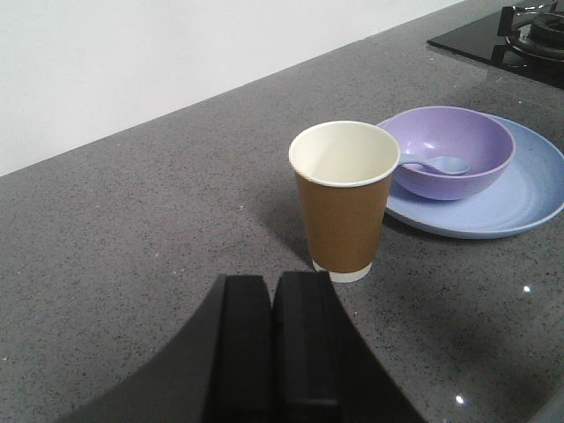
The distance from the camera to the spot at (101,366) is 0.364 meters.
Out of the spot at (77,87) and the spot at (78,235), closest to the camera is the spot at (78,235).
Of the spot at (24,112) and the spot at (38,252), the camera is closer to the spot at (38,252).
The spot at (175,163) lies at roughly 0.580 meters from the camera.
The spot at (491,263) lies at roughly 0.402 meters from the camera.
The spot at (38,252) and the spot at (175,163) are 0.193 meters apart.
